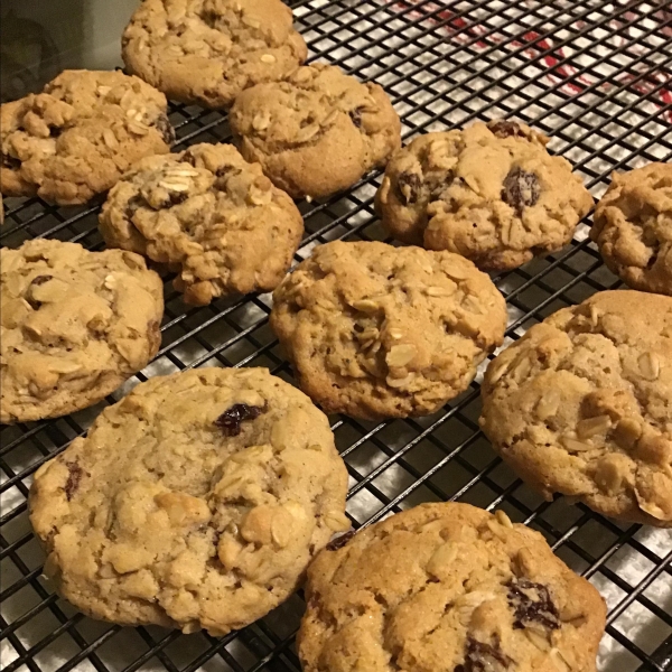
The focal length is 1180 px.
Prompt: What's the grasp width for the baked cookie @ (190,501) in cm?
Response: 7.5

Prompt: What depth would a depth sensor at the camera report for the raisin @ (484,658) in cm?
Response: 26.0

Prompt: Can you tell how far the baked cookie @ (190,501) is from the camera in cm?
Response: 28.2

